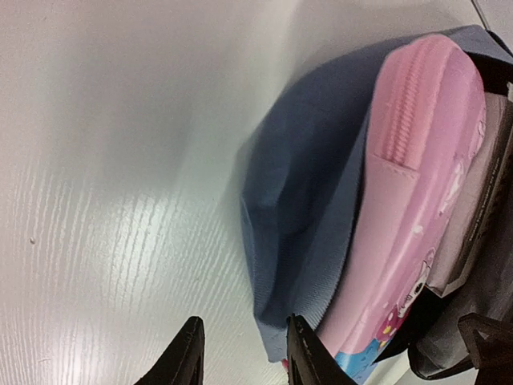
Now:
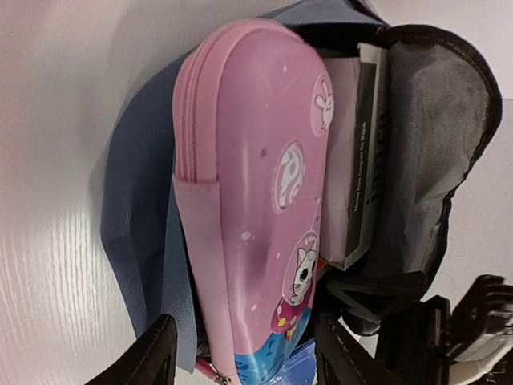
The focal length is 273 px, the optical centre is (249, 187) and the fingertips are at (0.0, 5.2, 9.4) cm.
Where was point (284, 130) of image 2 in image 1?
[463, 142]
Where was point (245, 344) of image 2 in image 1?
[352, 343]
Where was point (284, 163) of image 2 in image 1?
[457, 172]
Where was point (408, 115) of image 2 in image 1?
out of view
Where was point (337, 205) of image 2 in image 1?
[455, 231]
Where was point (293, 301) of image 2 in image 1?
[400, 313]
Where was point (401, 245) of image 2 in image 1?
[494, 286]
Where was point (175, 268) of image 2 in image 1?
[331, 245]
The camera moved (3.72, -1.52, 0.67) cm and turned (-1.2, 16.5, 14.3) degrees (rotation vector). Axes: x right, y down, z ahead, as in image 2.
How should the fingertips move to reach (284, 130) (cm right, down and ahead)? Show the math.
In image 1: (463, 142)
Lens distortion: too large to triangulate
Estimated depth ≈ 10.4 cm
Right of the camera = (x - centre x) · depth / focal length = (284 - 249) · 10.4 / 273 = 1.3 cm
Down from the camera = (y - centre y) · depth / focal length = (130 - 187) · 10.4 / 273 = -2.2 cm
From the fingertips = (right, down, depth) - fingertips = (1.3, -2.2, 10.4) - (0.0, 5.2, 9.4) = (1.3, -7.4, 1.0) cm
Would closing now pinch that exact spot? no
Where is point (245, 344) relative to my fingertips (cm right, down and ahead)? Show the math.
In image 1: (352, 343)
Lens distortion: too large to triangulate
Estimated depth ≈ 12.1 cm
Right of the camera ≈ -0.2 cm
Down from the camera ≈ 7.8 cm
From the fingertips = (right, down, depth) - fingertips = (-0.2, 7.8, 12.1) - (0.0, 5.2, 9.4) = (-0.2, 2.6, 2.7) cm
Would closing now pinch that exact spot? no
